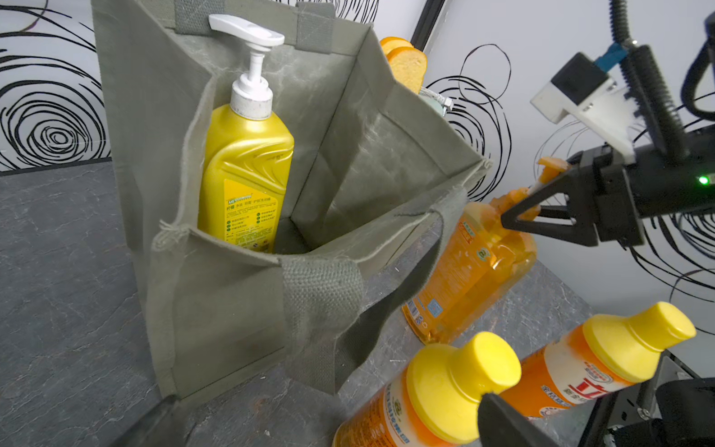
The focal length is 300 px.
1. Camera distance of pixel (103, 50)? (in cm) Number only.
19.3
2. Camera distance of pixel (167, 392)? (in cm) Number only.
25.4
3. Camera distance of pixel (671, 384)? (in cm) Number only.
39.1
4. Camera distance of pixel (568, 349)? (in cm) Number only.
29.4
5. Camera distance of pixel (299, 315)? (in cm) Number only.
14.2
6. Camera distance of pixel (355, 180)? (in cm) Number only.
33.7
